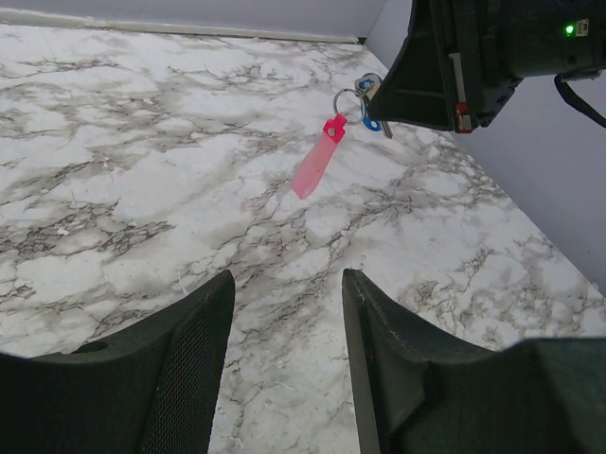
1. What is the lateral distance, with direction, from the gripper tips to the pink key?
right 1.2 centimeters
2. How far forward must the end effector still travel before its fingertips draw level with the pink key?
about 19.2 centimeters
